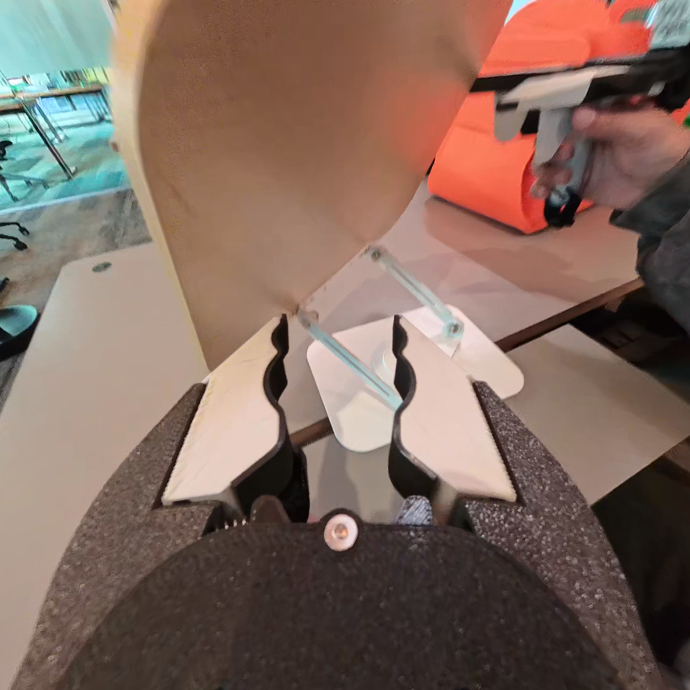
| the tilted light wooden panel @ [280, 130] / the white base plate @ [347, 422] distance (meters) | 0.258 |
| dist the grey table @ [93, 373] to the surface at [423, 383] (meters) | 0.458 |
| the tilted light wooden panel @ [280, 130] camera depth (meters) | 0.103 |
